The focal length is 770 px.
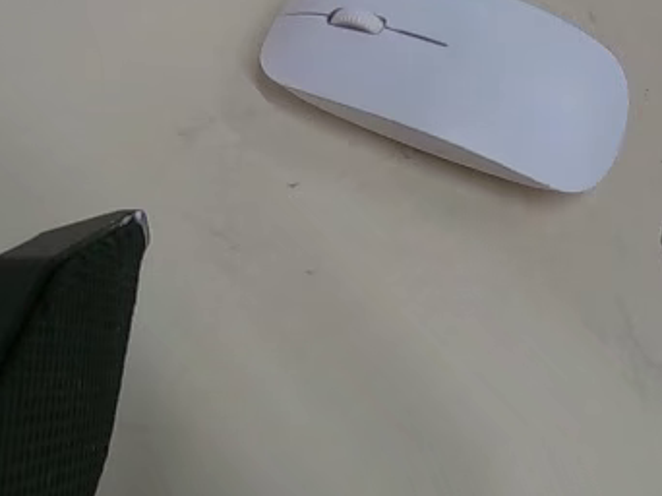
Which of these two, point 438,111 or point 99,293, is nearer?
point 99,293

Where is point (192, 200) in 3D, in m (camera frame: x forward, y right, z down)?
(0.213, -0.039, -0.013)

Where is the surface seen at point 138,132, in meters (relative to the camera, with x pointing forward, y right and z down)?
(0.223, -0.057, -0.034)

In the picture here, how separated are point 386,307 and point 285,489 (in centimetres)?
5.0

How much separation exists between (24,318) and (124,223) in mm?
26

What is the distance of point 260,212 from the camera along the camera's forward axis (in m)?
0.211

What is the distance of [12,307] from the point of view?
6.9 cm

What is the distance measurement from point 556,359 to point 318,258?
0.065 metres

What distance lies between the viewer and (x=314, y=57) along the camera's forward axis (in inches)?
8.79

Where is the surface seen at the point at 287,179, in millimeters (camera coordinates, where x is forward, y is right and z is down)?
(214, -12, -20)

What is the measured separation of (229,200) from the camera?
0.212m

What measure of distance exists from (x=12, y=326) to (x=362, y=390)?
129 mm

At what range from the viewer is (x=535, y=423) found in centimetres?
18.1

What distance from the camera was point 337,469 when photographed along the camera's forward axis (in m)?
0.179

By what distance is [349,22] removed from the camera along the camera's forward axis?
22.6cm

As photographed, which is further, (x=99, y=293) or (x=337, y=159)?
(x=337, y=159)

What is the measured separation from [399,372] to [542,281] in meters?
0.044

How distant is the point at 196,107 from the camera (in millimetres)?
226

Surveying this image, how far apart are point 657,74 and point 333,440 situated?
0.463 feet

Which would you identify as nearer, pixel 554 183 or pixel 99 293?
pixel 99 293

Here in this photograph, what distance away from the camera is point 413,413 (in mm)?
185
